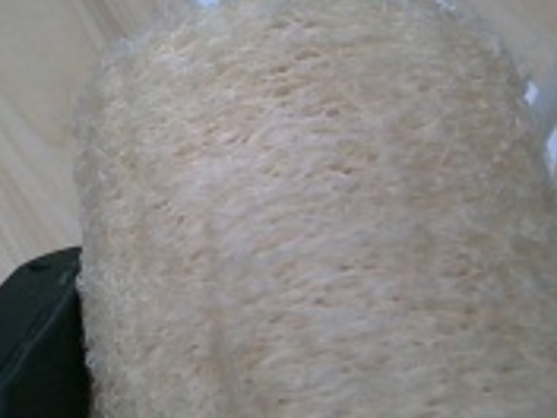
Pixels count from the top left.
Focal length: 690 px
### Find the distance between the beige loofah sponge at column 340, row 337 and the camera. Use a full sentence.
From the viewpoint of this photo, the beige loofah sponge at column 340, row 337 is 2.6 inches away.

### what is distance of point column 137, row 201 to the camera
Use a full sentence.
From the viewpoint of this photo, point column 137, row 201 is 3.0 inches away.

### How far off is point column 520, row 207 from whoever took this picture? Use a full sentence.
The range from the camera to point column 520, row 207 is 3.0 inches.

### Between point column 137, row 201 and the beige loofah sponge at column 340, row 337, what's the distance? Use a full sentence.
The segment joining point column 137, row 201 and the beige loofah sponge at column 340, row 337 has a length of 1.1 inches.

